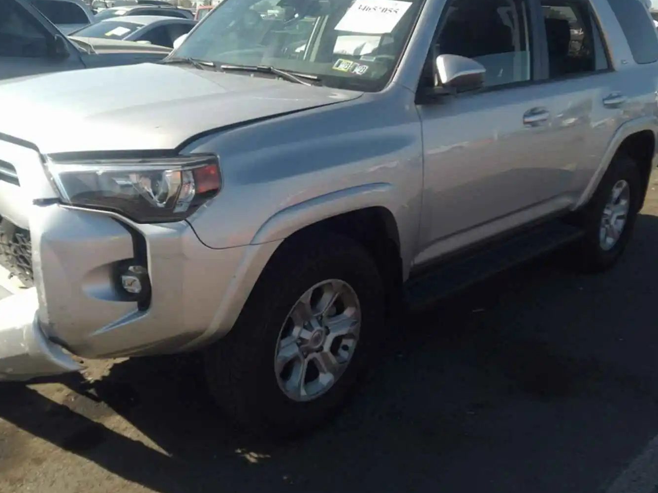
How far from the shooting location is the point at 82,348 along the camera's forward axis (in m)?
2.59

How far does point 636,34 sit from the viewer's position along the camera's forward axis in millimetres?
5486

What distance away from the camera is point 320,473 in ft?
9.89

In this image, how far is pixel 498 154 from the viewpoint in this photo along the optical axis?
3937 millimetres

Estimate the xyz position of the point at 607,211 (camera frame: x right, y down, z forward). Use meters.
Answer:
(1.99, -0.25, 5.45)

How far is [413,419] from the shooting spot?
11.3ft

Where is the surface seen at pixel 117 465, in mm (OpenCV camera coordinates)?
(-836, 867, 2958)

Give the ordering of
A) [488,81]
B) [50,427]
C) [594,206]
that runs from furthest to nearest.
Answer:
1. [594,206]
2. [488,81]
3. [50,427]

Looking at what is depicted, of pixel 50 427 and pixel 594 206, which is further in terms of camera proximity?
pixel 594 206

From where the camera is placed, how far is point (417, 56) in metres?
3.48

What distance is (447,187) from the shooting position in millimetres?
3631

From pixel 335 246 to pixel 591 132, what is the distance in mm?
2540

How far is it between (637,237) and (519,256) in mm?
2779

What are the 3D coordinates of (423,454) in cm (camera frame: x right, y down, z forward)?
(39, 87, 319)

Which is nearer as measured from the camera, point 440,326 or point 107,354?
point 107,354

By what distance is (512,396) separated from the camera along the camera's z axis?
3732 mm

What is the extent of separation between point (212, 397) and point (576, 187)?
2.96 m

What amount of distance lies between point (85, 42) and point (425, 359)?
6.07 meters

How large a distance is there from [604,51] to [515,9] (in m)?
1.10

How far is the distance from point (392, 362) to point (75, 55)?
443cm

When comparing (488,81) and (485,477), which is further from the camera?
(488,81)

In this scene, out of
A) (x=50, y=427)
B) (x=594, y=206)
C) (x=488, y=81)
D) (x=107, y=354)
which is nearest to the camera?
(x=107, y=354)

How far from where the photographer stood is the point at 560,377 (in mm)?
3975
